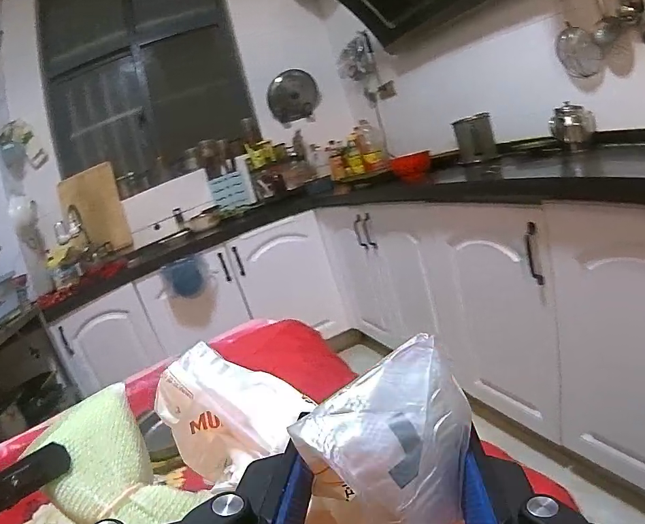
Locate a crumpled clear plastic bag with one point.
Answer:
(388, 482)

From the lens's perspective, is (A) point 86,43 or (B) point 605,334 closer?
(B) point 605,334

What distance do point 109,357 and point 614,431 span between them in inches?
68.93

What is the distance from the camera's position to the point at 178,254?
163.4cm

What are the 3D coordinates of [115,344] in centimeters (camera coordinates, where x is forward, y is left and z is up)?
(156.3, 87.2, -30.5)

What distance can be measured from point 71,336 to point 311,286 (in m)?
1.08

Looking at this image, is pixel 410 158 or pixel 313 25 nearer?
pixel 410 158

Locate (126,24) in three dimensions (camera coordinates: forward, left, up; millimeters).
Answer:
(2041, 1229, 1472)

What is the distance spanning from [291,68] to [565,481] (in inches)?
92.59

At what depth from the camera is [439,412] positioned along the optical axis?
9.3 centimetres

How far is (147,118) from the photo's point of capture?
2.15 m

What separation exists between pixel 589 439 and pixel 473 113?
1.23 meters

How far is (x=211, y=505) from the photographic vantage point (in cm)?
7.4

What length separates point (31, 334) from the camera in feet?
4.52

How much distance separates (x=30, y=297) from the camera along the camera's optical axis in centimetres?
151.7

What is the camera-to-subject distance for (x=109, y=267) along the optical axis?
5.349 feet

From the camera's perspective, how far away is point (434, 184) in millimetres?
954

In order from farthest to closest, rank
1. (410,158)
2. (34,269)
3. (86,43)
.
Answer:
(86,43)
(34,269)
(410,158)
